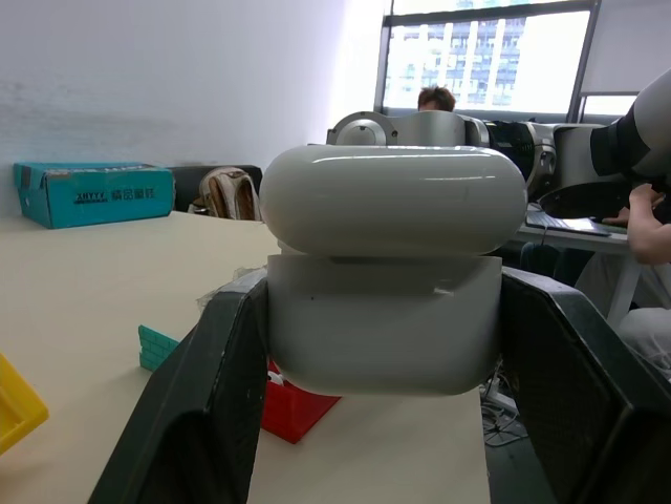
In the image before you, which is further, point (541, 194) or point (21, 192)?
point (21, 192)

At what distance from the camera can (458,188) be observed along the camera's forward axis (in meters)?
0.076

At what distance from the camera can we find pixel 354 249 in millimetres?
81

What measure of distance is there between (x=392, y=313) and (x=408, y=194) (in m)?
0.025

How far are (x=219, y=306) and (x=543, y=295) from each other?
6.0 centimetres

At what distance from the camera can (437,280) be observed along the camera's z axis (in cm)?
8.5

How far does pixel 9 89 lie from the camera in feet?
2.382

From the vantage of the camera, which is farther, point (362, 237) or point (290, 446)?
point (290, 446)

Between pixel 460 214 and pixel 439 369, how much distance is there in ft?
0.103

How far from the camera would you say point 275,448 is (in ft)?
0.842

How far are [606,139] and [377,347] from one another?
0.326m

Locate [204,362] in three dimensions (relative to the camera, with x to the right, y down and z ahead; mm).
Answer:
(-20, 16, 63)

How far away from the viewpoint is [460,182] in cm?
7.6

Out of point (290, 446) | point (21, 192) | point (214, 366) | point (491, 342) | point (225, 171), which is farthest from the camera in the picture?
point (225, 171)

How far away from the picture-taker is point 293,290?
8.8 cm

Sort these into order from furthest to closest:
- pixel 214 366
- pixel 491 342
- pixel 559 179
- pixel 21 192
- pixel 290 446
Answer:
pixel 21 192, pixel 559 179, pixel 290 446, pixel 491 342, pixel 214 366

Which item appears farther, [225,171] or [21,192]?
[225,171]

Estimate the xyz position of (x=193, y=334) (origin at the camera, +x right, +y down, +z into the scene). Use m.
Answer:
(-0.024, 0.013, 0.070)

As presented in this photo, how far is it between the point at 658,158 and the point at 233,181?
89.1cm

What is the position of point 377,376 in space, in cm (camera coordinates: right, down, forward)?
(0.9, 2.5, 8.5)

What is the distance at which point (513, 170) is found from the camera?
3.06 inches

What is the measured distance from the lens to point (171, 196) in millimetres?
864
